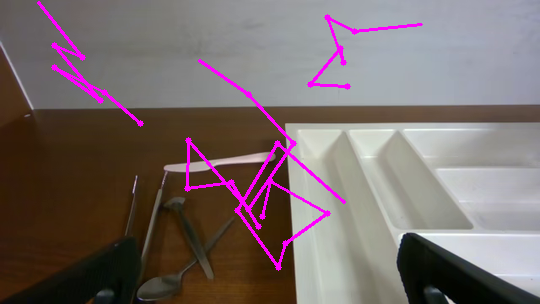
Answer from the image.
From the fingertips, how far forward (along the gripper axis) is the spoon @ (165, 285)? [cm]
About 10.7cm
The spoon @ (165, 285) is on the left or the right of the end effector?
Left
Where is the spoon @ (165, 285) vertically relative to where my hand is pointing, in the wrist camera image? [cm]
Down by 15.7cm
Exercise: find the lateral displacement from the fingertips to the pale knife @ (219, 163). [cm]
Left by 8.3cm
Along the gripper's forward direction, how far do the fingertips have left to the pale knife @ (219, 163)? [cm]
About 30.9cm
